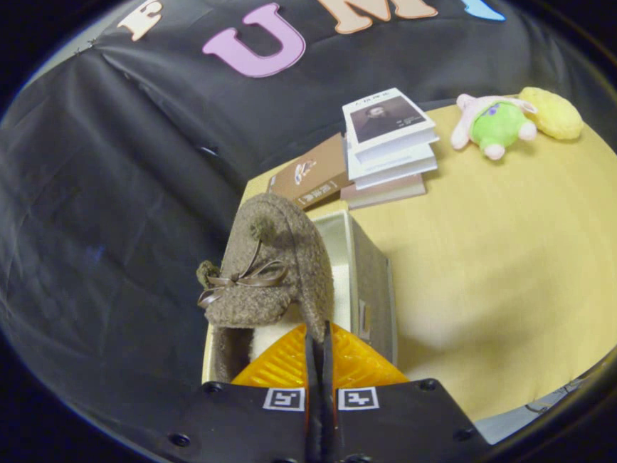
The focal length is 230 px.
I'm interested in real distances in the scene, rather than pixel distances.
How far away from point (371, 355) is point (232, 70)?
0.947 meters

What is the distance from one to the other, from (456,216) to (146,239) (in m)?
0.834

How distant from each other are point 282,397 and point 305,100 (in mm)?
881

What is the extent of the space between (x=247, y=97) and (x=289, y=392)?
0.927 metres

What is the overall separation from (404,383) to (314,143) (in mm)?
912

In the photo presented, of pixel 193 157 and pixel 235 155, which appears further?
pixel 235 155

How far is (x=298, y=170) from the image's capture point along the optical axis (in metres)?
0.586

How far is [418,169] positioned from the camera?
14.92 inches

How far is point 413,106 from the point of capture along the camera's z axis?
0.403 m

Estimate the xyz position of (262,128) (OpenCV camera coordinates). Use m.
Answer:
(-0.184, -0.456, 0.813)

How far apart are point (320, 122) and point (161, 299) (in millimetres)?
886

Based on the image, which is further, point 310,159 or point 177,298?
point 177,298

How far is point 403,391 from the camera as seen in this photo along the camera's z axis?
0.059 m

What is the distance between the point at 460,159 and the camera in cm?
39.2

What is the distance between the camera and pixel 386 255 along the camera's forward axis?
1.287ft

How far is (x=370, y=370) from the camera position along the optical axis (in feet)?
0.282

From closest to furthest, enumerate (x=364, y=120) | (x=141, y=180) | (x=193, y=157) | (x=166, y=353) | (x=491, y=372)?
(x=491, y=372)
(x=364, y=120)
(x=166, y=353)
(x=141, y=180)
(x=193, y=157)

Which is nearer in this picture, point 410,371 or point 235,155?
point 410,371

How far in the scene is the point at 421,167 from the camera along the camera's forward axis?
372mm

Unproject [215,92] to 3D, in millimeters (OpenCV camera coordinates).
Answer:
(-360, -600, 678)

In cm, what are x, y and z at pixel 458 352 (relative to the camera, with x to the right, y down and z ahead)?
(20.6, 19.3, 23.2)

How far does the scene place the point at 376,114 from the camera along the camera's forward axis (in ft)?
1.506

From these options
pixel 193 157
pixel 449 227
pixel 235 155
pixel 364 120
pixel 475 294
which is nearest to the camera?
pixel 475 294
